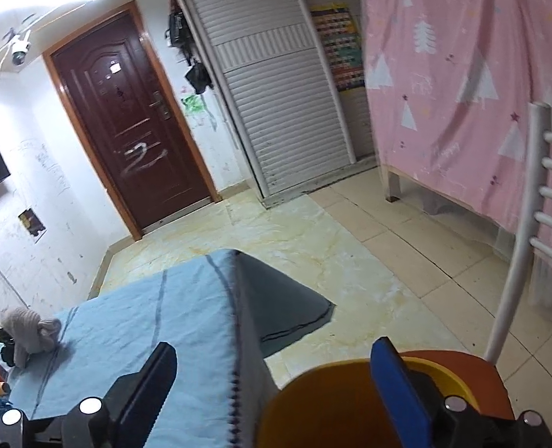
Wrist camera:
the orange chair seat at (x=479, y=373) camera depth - 0.389m.
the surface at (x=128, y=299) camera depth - 0.314m.
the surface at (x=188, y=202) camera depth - 2.696m.
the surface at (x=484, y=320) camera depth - 0.886m.
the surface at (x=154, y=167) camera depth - 2.482m.
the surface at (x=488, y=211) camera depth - 0.981m.
